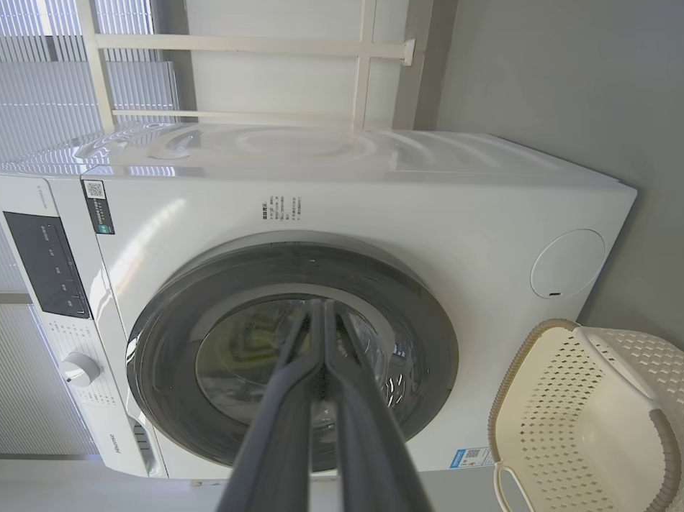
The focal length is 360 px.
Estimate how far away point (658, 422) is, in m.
0.286
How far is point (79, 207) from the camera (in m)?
0.402
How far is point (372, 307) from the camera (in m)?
0.439
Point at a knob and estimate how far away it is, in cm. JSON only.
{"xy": [78, 367], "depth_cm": 50.1}
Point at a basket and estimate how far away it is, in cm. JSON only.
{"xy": [625, 435], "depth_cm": 47.2}
